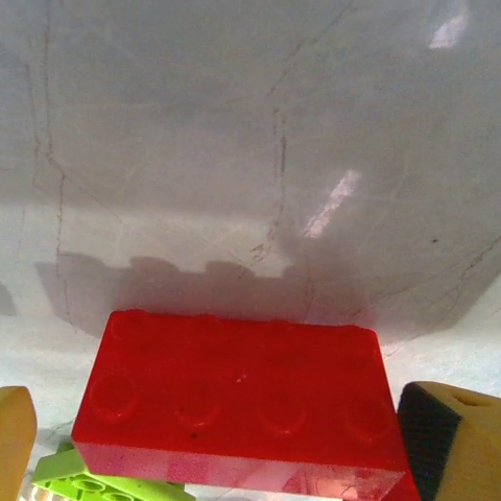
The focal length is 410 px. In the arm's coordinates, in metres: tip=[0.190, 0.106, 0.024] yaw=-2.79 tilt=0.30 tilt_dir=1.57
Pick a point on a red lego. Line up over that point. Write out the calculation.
Red lego: pixel (276, 406)
Where the gripper would land: (216, 406)
Error right in the image: about 0.012 m
Error up in the image: about 0.014 m
Image right, in the arm's axes = (cos(yaw), sin(yaw)) = (cos(-2.79), sin(-2.79)) = (-0.939, -0.344)
Image up, in the arm's axes = (-sin(yaw), cos(yaw)) = (0.344, -0.939)
Move = error right * image right + error up * image up = 0.012 * (-0.939, -0.344) + 0.014 * (0.344, -0.939) = (-0.006, -0.017) m
Target = tip + move = (0.190, 0.106) + (-0.006, -0.017) = (0.184, 0.089) m
Distance to move = sqrt((-0.006)^2 + (-0.017)^2) = 0.018 m
Lined up before the move (within 0.02 m)? 0.018 < 0.02, so yes
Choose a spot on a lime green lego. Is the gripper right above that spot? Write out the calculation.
Lime green lego: pixel (63, 474)
Where the gripper would land: (216, 406)
Error right in the image: about -0.056 m
Error up in the image: about -0.068 m
Image right, in the arm's axes = (cos(yaw), sin(yaw)) = (cos(-2.79), sin(-2.79)) = (-0.939, -0.344)
Image up, in the arm's axes = (-sin(yaw), cos(yaw)) = (0.344, -0.939)
Move = error right * image right + error up * image up = -0.056 * (-0.939, -0.344) + (-0.068) * (0.344, -0.939) = (0.029, 0.083) m
Target = tip + move = (0.190, 0.106) + (0.029, 0.083) = (0.219, 0.189) m
Distance to move = sqrt(0.029^2 + 0.083^2) = 0.088 m
Lined up (within 0.02 m)? 0.088 >= 0.02, so no
